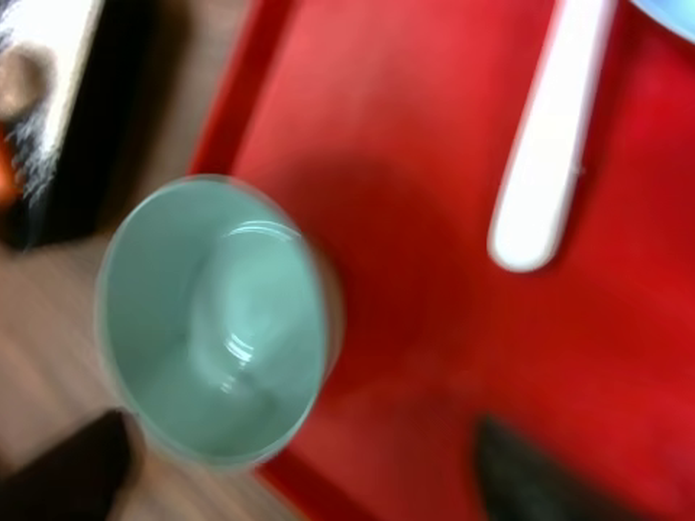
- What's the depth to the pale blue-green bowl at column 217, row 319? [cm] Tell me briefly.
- 22.3 centimetres from the camera.
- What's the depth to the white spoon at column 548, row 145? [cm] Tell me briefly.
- 16.3 centimetres from the camera.
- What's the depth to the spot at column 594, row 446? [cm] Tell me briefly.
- 17.8 centimetres from the camera.
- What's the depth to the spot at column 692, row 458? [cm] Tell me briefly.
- 16.8 centimetres from the camera.
